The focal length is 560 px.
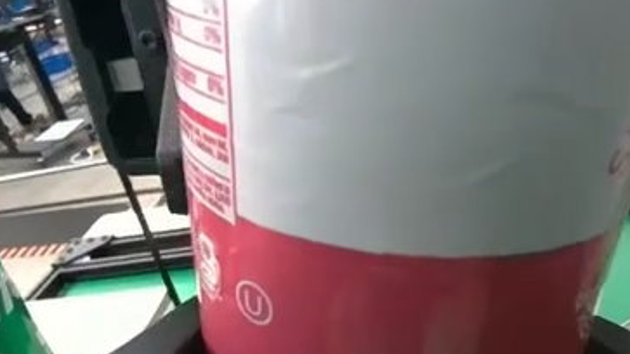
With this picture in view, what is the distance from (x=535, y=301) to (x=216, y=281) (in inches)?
1.69

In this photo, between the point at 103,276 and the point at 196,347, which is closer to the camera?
the point at 196,347

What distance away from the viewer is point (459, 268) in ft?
0.21

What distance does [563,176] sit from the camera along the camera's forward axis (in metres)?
0.06

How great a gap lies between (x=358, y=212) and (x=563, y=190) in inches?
0.93

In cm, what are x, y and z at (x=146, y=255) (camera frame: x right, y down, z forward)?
(-20.1, 9.5, 67.0)

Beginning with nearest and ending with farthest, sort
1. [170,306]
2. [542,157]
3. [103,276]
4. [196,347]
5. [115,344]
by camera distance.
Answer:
[542,157]
[196,347]
[115,344]
[170,306]
[103,276]

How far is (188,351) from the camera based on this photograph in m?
0.08

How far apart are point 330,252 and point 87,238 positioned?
74.4 cm

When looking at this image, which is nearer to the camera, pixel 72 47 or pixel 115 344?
pixel 72 47

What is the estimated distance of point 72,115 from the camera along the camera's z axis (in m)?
4.53

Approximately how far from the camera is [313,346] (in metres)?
0.07

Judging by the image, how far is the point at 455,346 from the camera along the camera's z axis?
6.8 cm

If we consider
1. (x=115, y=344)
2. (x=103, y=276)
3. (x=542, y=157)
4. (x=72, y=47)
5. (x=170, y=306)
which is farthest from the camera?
(x=103, y=276)

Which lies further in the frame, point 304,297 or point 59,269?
point 59,269

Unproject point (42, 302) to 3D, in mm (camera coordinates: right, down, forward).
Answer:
(-274, 127, 561)

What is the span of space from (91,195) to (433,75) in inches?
138.87

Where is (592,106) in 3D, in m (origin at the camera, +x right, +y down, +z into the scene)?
(0.030, -0.008, 0.061)

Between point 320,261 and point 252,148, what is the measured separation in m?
0.02

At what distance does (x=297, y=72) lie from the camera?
61 millimetres

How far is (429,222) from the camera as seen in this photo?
6.2cm

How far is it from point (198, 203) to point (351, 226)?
0.083 ft

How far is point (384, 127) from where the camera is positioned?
0.195 feet
